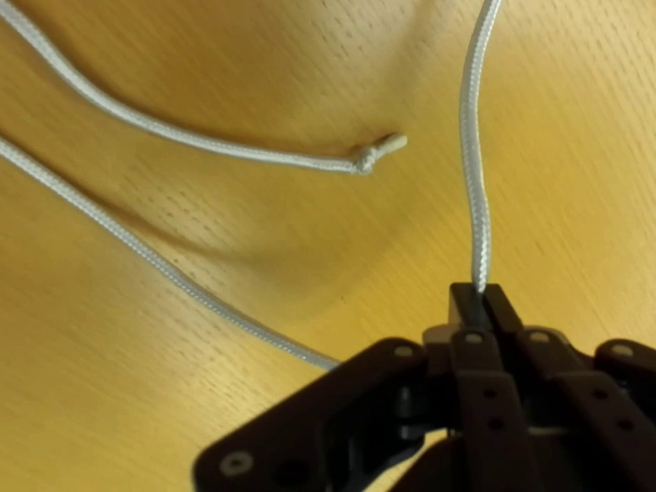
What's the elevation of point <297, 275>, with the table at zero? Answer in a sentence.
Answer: Its height is 0 mm.
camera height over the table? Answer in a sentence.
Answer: It's 231 mm up.
